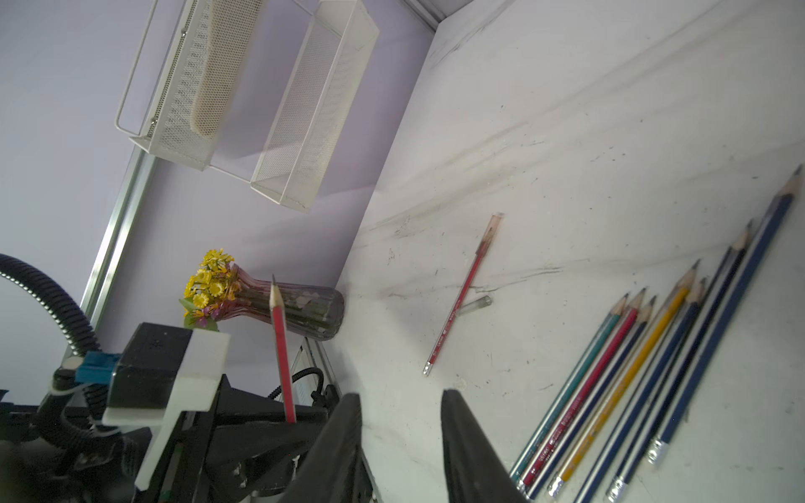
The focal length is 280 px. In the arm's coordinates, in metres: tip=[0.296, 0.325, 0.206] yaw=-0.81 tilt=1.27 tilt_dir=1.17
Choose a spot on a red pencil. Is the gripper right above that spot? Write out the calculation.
Red pencil: pixel (563, 425)
Where the gripper would land: (617, 432)
Gap right in the image ≈ -0.036 m
Gap up in the image ≈ 0.006 m
Image right, in the arm's axes = (cos(yaw), sin(yaw)) = (cos(-0.81), sin(-0.81)) = (0.689, -0.724)
Image up, in the arm's axes = (-sin(yaw), cos(yaw)) = (0.724, 0.689)
Move = gap right × image right + gap up × image up = -0.036 × (0.689, -0.724) + 0.006 × (0.724, 0.689) = (-0.020, 0.030) m
New position = tip + move = (0.296, 0.325) + (-0.020, 0.030) = (0.276, 0.355) m
Length of the move = √((-0.020)² + 0.030²) = 0.036 m
Lined up (within 0.02 m)? 0.036 ≥ 0.02, so no
